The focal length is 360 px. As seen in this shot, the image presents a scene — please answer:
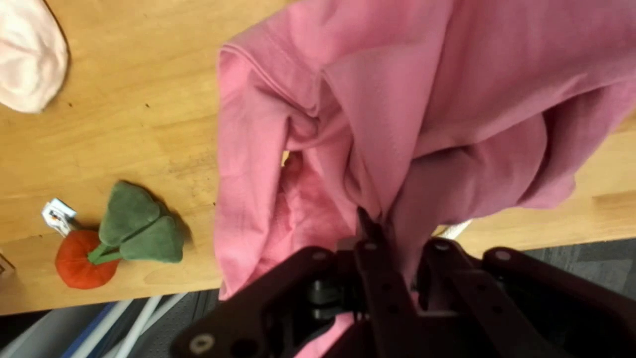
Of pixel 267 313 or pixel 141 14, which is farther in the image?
pixel 141 14

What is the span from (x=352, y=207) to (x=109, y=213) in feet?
1.335

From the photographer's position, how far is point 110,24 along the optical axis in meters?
0.368

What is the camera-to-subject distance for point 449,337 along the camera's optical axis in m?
0.088

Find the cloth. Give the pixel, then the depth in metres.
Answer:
[377,89], 0.141 metres

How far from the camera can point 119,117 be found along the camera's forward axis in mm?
424

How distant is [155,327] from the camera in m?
1.184

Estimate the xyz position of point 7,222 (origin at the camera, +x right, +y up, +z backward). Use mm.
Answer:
(-457, -61, -534)

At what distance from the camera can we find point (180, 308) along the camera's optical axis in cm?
122.5

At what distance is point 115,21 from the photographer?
36.6 centimetres

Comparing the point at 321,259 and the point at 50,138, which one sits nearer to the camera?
the point at 321,259

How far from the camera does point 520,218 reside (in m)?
0.446

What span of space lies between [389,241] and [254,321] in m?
0.068

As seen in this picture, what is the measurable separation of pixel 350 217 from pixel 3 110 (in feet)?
1.577

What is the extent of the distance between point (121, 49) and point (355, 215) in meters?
0.346

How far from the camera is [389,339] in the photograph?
0.250 feet

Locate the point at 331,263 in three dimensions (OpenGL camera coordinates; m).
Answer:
(0.004, -0.027, -0.119)

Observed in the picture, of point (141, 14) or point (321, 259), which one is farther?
point (141, 14)
